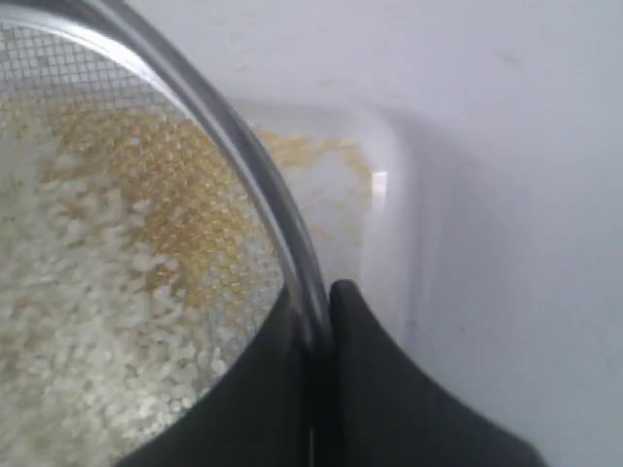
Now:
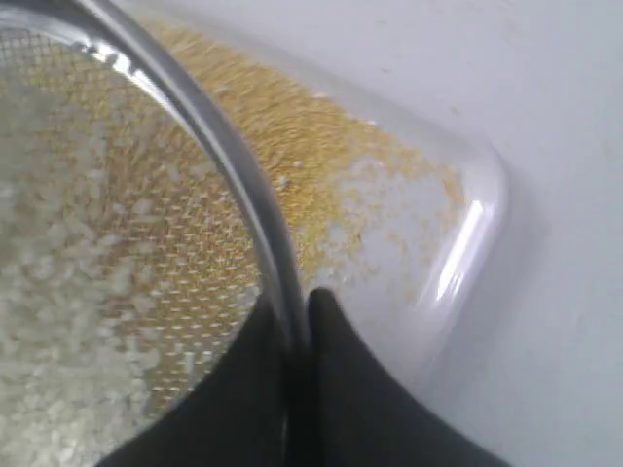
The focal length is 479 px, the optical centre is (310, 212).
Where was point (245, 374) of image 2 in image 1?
on the gripper
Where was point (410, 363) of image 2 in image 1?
hidden
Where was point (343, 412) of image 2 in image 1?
on the gripper
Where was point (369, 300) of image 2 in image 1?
hidden
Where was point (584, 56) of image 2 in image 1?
out of view
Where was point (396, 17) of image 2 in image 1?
out of view
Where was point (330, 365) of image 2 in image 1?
on the gripper
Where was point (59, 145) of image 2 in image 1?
out of view
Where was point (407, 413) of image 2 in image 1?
on the gripper
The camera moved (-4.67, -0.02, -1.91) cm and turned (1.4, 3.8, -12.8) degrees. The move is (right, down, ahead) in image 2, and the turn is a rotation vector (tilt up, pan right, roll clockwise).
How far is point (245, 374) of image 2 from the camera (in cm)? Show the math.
Same point in image 1: it moves with the camera, so can't triangulate
Depth by eye ~ 8.3 cm
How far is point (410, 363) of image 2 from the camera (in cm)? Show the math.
Same point in image 1: hidden, so can't triangulate
Depth by eye ~ 21.9 cm
